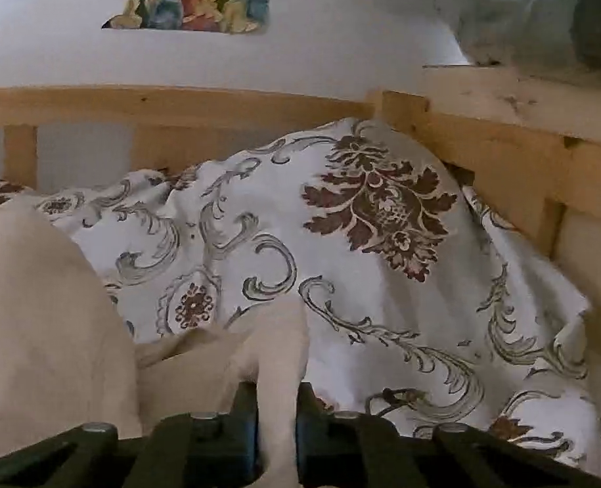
Tell me which of the surface at (x=27, y=141) and the surface at (x=343, y=220) is more distant from the lens. Answer in a sentence.
=> Between the surface at (x=27, y=141) and the surface at (x=343, y=220), the more distant from the lens is the surface at (x=27, y=141).
Which is nearer to the camera, would you say: the surface at (x=372, y=72) or the surface at (x=550, y=301)? Answer in a sentence.
=> Of the surface at (x=372, y=72) and the surface at (x=550, y=301), the camera is closer to the surface at (x=550, y=301).
Quick sanity check: the surface at (x=305, y=230) more than 96 centimetres out from the camera? Write 1 for yes and 0 for no.
=> 0
What's the camera depth reading for the surface at (x=600, y=148)? Roughly is fine. Answer in a sentence.
=> Measured from the camera, the surface at (x=600, y=148) is 32 centimetres away.
